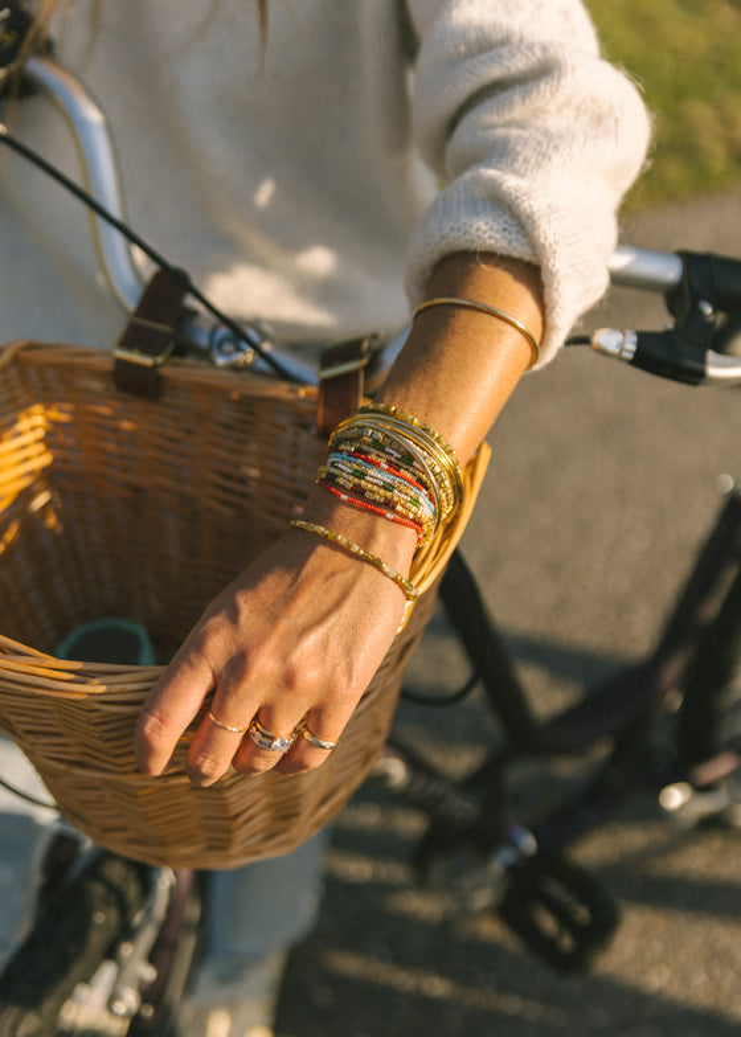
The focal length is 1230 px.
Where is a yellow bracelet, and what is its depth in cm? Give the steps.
Location: (360, 554)
Edges: (294, 519), (418, 593)
Apparent size = √((418 - 294)² + (593 - 519)²) = 144 px
Physical size ≈ 6.6 cm
Distance = focal length × physical size / apparent size = 1230 × 6.6 / 144 = 56.4 cm
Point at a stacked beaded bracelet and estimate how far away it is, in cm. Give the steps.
Location: (393, 468)
Edges: (334, 433), (457, 507)
Apparent size = √((457 - 334)² + (507 - 433)²) = 144 px
Physical size ≈ 6.8 cm
Distance = focal length × physical size / apparent size = 1230 × 6.8 / 144 = 58.1 cm
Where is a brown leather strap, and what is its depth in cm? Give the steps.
Location: (150, 335)
Edges: (129, 392), (174, 271)
Apparent size = √((174 - 129)² + (392 - 271)²) = 129 px
Physical size ≈ 7.4 cm
Distance = focal length × physical size / apparent size = 1230 × 7.4 / 129 = 70.6 cm
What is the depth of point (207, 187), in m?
0.824
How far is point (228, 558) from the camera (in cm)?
78.3
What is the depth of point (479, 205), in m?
0.632
